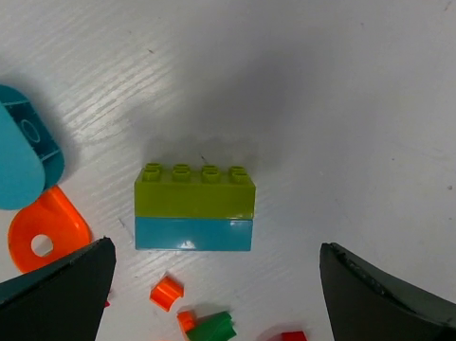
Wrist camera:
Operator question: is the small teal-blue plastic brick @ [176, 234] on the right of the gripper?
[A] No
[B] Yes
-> [A]
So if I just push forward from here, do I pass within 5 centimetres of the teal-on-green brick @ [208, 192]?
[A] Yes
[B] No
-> [A]
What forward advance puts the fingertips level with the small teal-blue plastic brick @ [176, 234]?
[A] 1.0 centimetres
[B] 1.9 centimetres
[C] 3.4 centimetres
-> [C]
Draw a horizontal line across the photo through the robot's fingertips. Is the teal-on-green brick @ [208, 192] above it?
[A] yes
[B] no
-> [A]
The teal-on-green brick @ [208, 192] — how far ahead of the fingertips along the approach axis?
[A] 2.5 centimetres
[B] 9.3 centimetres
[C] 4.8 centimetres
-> [C]
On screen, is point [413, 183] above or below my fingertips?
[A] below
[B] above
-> [B]
